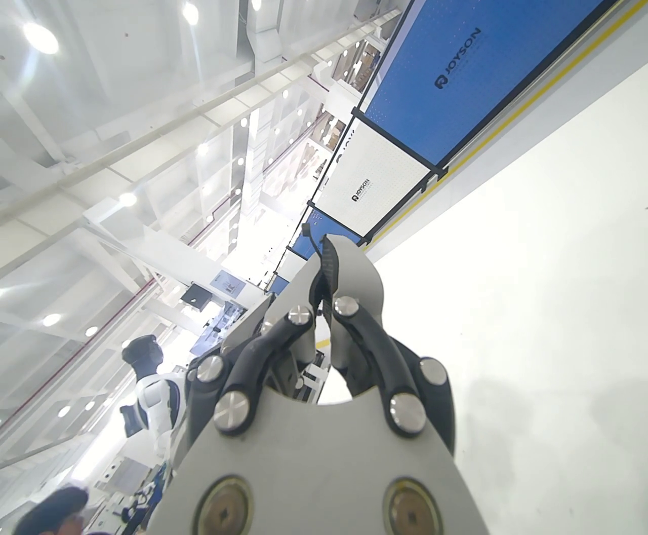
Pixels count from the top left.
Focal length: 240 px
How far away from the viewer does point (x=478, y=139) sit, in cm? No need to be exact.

198 cm.

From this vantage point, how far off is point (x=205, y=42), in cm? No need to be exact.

595 cm.

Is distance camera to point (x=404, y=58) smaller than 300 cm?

Yes.

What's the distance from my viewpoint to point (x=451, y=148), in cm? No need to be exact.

212 cm.

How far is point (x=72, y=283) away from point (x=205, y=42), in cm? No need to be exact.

717 cm.

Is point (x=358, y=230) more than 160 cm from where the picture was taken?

Yes.

